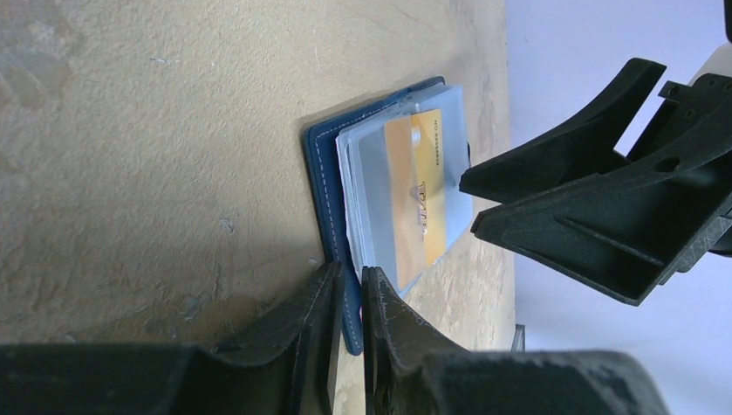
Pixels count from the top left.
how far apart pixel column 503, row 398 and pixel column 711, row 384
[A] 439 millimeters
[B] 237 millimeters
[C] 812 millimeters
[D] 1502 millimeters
[C] 812 millimeters
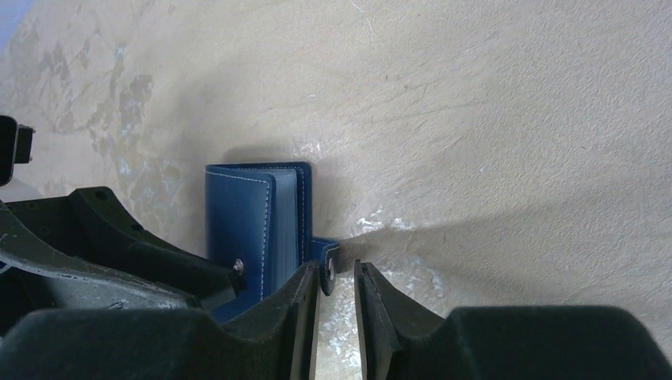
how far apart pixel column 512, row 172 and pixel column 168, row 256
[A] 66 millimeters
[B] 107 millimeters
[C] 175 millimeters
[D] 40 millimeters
[C] 175 millimeters
